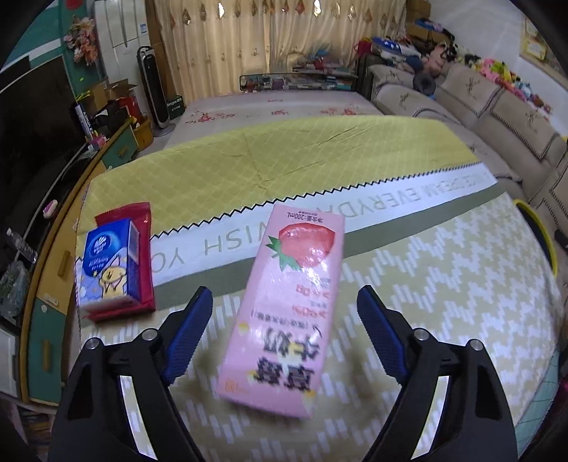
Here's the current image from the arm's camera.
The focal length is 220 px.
the depth at point (339,264)?
(A) 11.0 centimetres
(B) 6.3 centimetres
(C) 3.6 centimetres
(D) 19.2 centimetres
(A) 11.0 centimetres

Point (221,403) is how far from the camera?
(A) 4.2 centimetres
(B) 2.8 centimetres
(C) 6.3 centimetres
(D) 9.6 centimetres
(D) 9.6 centimetres

Estimate the camera's range to point (237,233).
(A) 16.7 centimetres
(B) 1.6 centimetres
(C) 3.5 centimetres
(D) 7.7 centimetres
(A) 16.7 centimetres

